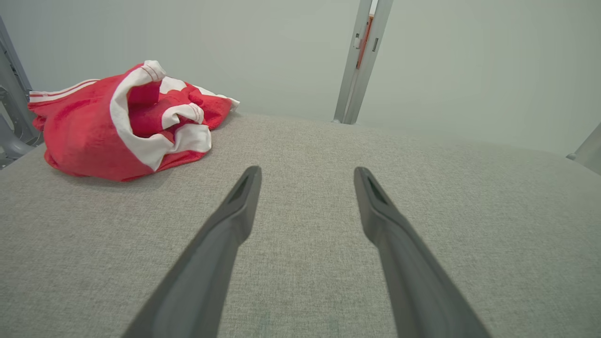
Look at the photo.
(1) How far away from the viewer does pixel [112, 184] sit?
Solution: Approximately 24.0 cm.
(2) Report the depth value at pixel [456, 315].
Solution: Approximately 4.9 cm.
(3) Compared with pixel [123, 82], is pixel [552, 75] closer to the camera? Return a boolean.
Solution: False
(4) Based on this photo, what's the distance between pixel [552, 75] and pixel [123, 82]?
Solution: Approximately 108.8 cm.
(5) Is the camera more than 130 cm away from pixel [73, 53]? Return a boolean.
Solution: False
